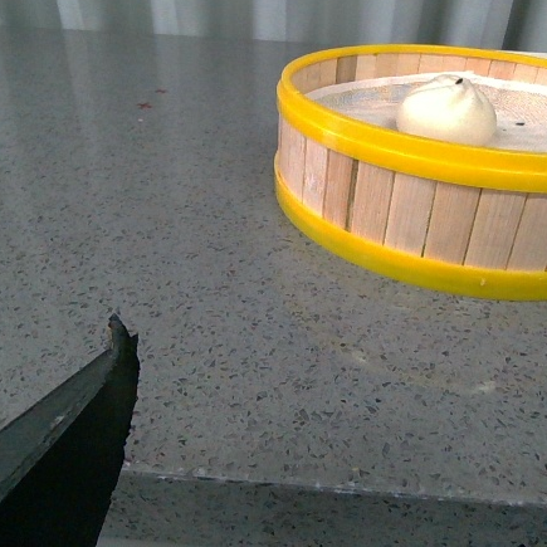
To line up with the gripper, should the white pleated bun travel right or left across the picture? left
Keeping the gripper fixed, which way in the image must the yellow-rimmed wooden steamer basket at pixel column 487, row 228 be moved to line up with it: left or right? left
Which way in the image, up or down, should the robot move the yellow-rimmed wooden steamer basket at pixel column 487, row 228 to put it at the white pleated bun? up
